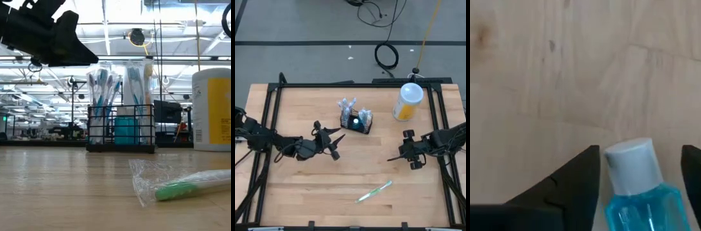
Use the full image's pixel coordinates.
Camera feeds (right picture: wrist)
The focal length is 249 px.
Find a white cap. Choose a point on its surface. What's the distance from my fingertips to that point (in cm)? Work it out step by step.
Where the fingertips would meet: at (640, 154), depth ≈ 10.9 cm
White cap: at (638, 191), depth ≈ 10.5 cm
Forward = object depth - fingertip depth = 10.5 - 10.9 = -0.4 cm
Right of the fingertips ≈ -0.1 cm
Down from the fingertips ≈ 1.5 cm
Total distance = √(forward² + right² + down²) = √((-0.4)² + (-0.1)² + 1.5²) = 1.6 cm
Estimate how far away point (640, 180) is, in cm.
10.5
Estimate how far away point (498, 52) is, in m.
0.114
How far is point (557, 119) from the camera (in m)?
0.118
